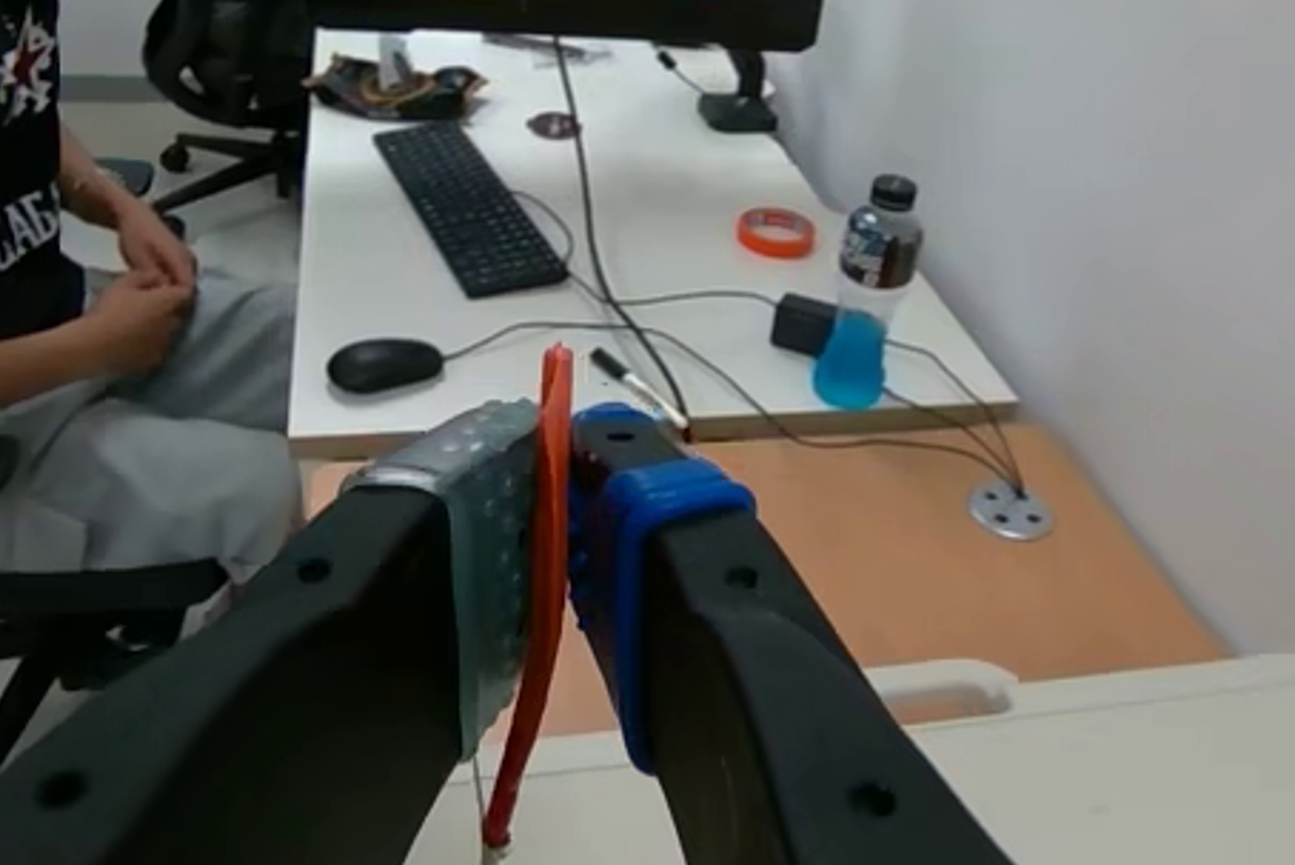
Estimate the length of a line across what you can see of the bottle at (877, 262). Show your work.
True size: about 22.6 cm
Edges: (838, 407), (900, 178)
Apparent size = sqrt((900 - 838)^2 + (407 - 178)^2) = 237 px
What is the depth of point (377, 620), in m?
0.090
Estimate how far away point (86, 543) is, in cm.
108.9
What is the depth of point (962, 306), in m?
1.222
